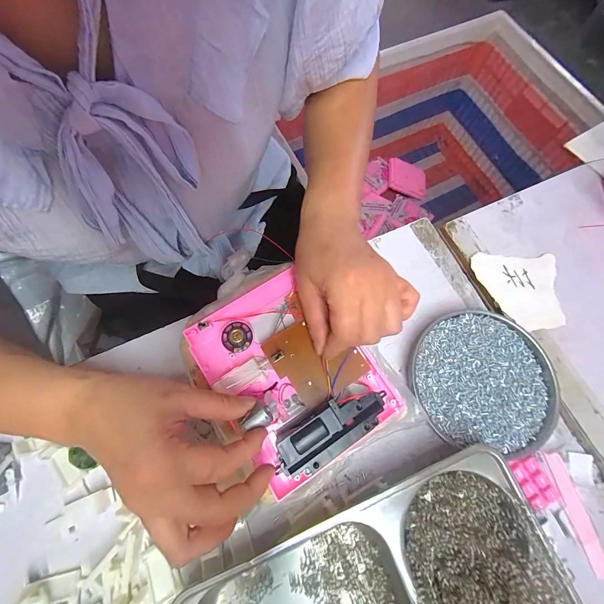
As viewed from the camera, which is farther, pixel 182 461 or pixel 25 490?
pixel 25 490

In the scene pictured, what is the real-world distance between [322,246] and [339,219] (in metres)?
0.033

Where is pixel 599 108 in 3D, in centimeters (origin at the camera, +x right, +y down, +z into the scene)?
(78.0, -50.7, 76.9)

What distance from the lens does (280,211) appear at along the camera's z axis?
0.532 meters

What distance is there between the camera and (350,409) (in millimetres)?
240

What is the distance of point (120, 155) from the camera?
205 mm

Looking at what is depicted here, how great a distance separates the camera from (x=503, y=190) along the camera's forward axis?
3.464 ft

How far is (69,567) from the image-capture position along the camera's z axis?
24.4 centimetres

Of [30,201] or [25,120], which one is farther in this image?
[30,201]

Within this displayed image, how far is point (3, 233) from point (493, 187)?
4.380 feet

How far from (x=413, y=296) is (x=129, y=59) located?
0.249 m

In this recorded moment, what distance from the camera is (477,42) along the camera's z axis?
3.100 ft

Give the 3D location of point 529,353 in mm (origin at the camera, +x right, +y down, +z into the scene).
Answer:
(229, 52, 295)

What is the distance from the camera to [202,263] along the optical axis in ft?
1.231

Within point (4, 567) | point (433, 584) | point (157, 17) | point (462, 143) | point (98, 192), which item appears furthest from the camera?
point (462, 143)

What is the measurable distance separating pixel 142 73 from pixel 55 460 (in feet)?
1.057

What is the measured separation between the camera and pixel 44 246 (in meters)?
0.226

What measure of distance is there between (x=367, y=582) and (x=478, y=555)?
3.55 inches

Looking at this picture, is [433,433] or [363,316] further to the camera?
[433,433]

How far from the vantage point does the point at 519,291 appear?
322 mm

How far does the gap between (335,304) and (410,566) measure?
0.208 m

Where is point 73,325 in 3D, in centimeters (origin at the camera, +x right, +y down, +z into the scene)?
(-59.6, 6.2, 74.8)

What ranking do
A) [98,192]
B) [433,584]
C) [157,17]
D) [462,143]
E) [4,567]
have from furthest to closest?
[462,143] → [4,567] → [433,584] → [98,192] → [157,17]
